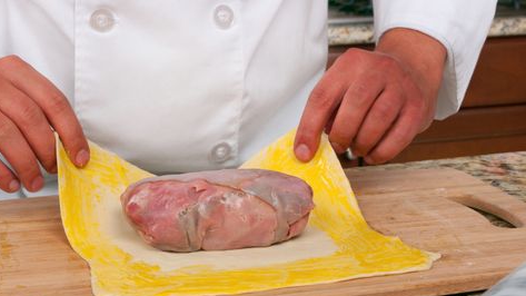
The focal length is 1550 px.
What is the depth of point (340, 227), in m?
1.237
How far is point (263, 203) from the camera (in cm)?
120.9
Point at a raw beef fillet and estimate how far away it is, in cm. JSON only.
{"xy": [219, 209], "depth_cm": 120.1}
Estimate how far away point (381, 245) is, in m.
1.181
